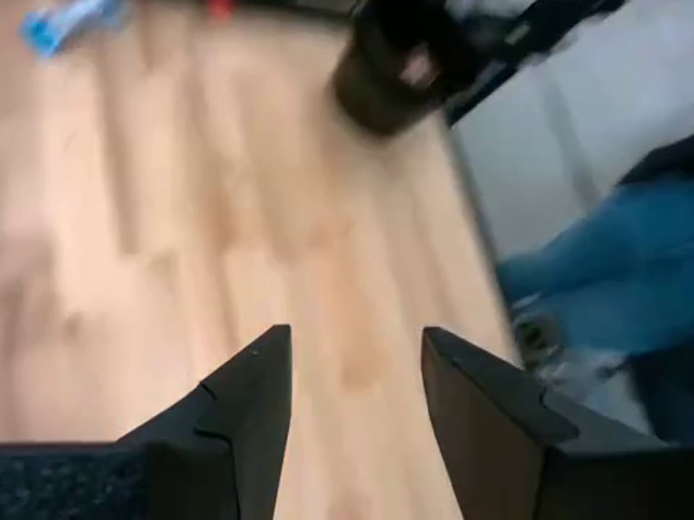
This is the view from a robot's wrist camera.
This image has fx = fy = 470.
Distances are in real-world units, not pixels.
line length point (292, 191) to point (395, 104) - 5.4 in
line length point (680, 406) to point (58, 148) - 53.8 in
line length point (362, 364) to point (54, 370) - 10.2 in
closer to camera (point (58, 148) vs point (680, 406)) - point (58, 148)
